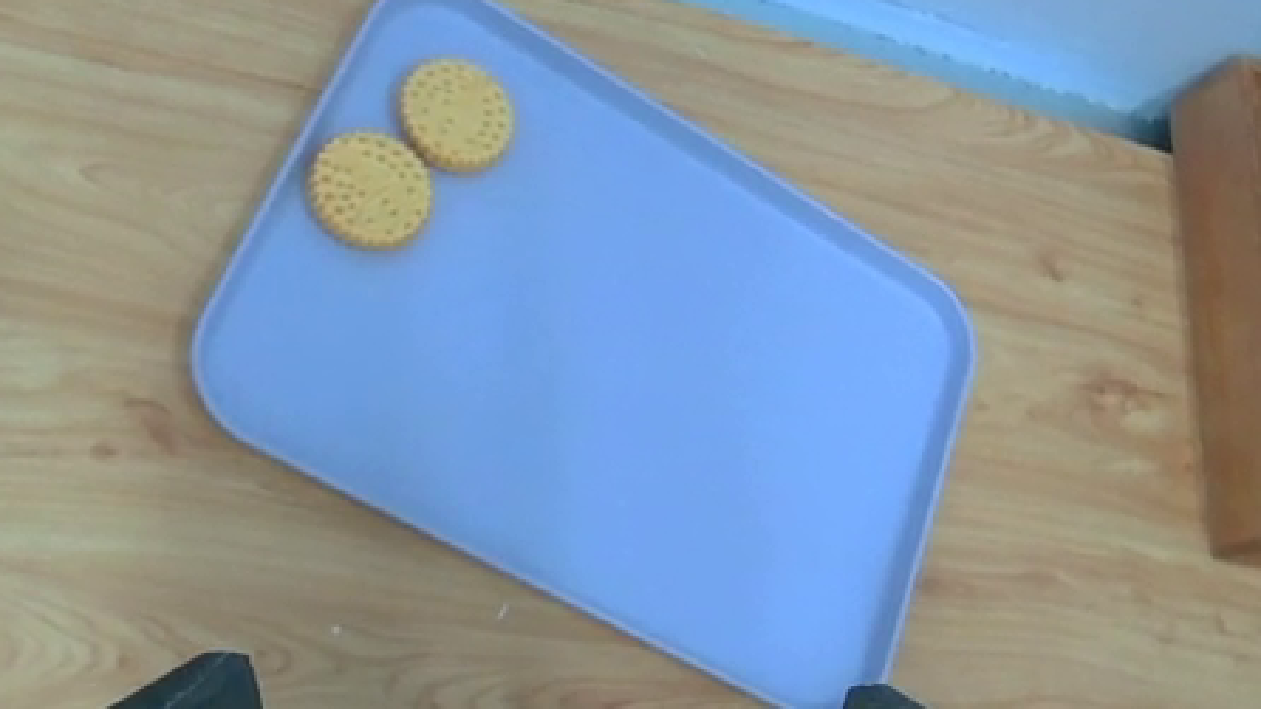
If a slot were just wide enough for the cookie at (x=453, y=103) to pass through, could the purple tray at (x=629, y=385) pass through it too? Return JSON.
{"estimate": "no"}
If a slot were cut just big enough for the cookie to pass through lying flat, could the purple tray at (x=629, y=385) also pass through it? Return JSON.
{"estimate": "no"}
